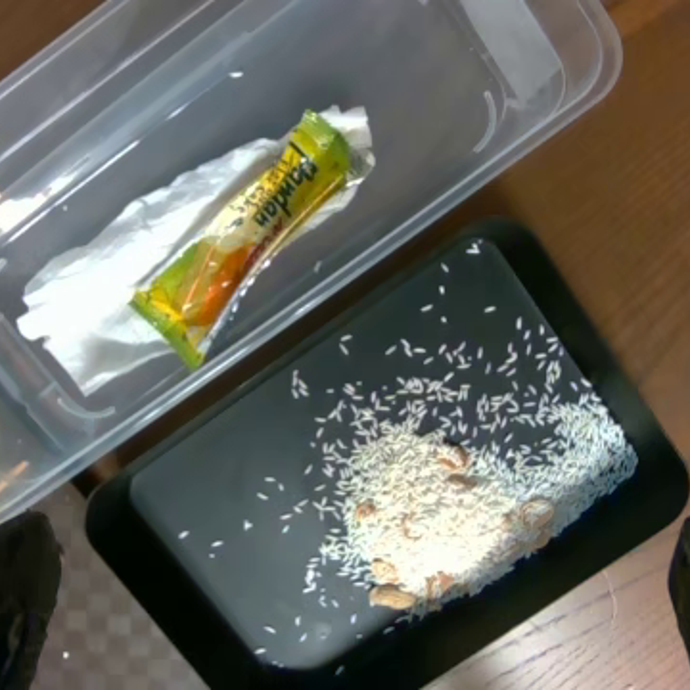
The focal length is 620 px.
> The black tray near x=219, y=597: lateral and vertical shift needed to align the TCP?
8.1 centimetres to the left and 21.3 centimetres down, roughly.
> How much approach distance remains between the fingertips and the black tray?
Around 19.4 centimetres to go.
